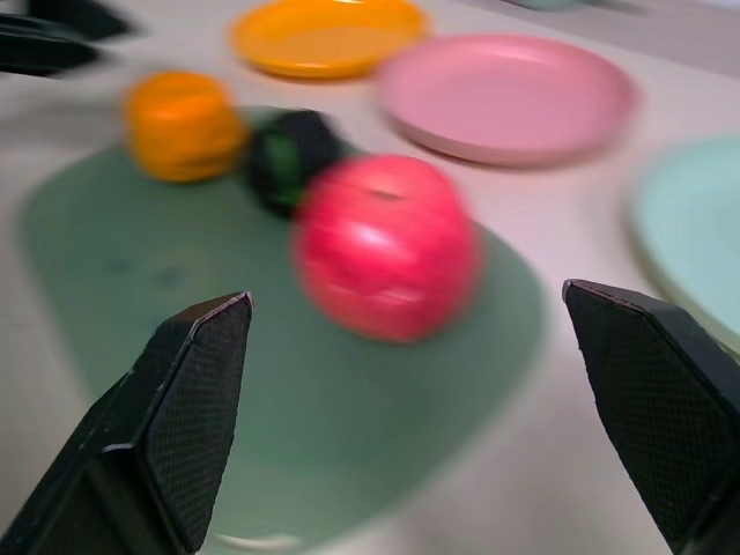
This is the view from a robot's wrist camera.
What's the depth to point (245, 27)?
Answer:
Approx. 47.5 centimetres.
Which one is closer to the lens, point (664, 375) or point (509, 239), in this image?
Answer:
Point (664, 375).
What's the length of the vector from point (509, 239) to point (162, 525)?
Answer:
Approx. 23.3 centimetres.
Is point (392, 488) or is point (162, 525) the farther one from the camera?
Answer:
Point (392, 488).
